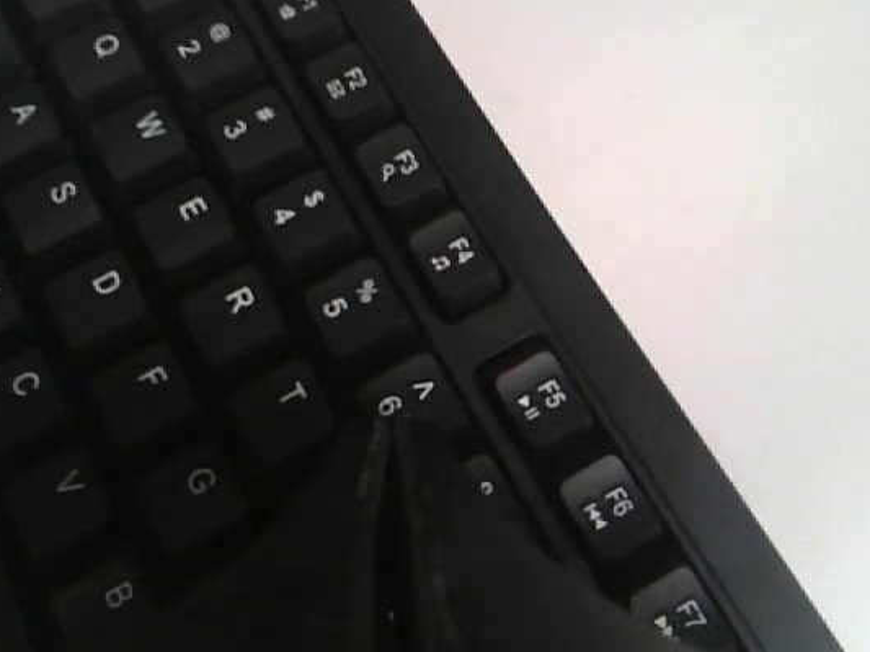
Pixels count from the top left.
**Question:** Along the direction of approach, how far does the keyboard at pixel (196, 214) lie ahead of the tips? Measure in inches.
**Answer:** 1.6 in

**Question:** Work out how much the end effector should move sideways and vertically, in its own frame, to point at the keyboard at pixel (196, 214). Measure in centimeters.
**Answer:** 3.4 cm to the left; 3.6 cm up

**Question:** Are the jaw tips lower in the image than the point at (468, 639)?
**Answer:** no

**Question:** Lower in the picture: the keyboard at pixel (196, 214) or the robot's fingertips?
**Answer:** the robot's fingertips

